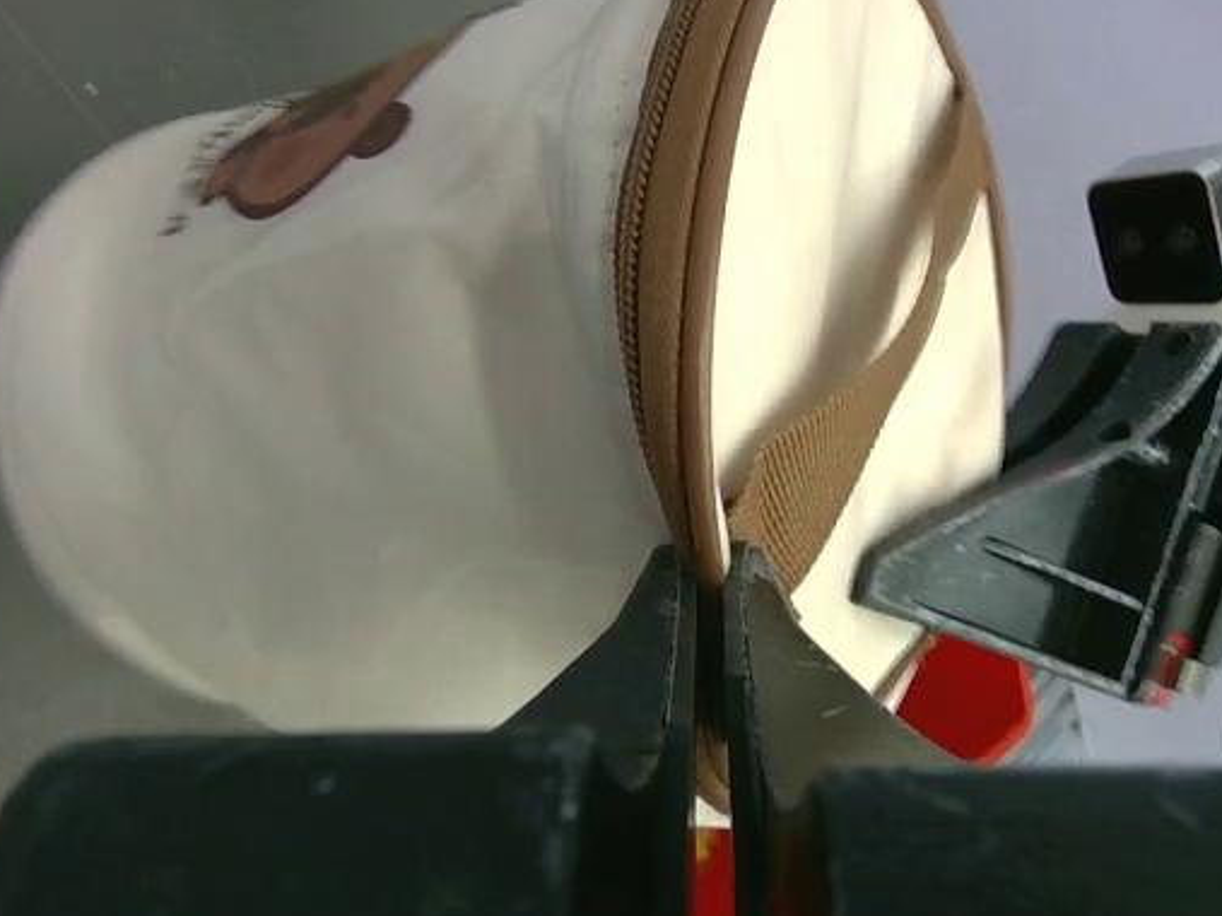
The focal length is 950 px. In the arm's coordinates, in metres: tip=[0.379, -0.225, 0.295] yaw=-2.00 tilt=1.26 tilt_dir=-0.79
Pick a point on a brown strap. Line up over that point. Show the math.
Brown strap: at (806, 471)
Going straight down, the gripper lands at: (157, 621)
Error right in the picture ≈ 0.024 m
Error up in the picture ≈ 0.020 m
Picture right, in the arm's axes = (cos(yaw), sin(yaw)) = (cos(-2.00), sin(-2.00)) = (-0.416, -0.909)
Picture up, in the arm's axes = (-sin(yaw), cos(yaw)) = (0.909, -0.416)
Move = error right × picture right + error up × picture up = 0.024 × (-0.416, -0.909) + 0.020 × (0.909, -0.416) = (0.008, -0.030) m
Goal = tip + move = (0.379, -0.225) + (0.008, -0.030) = (0.387, -0.255) m
Length of the move = √(0.008² + (-0.030)²) = 0.031 m
Lined up before moving (within 0.02 m)? 0.031 ≥ 0.02, so no
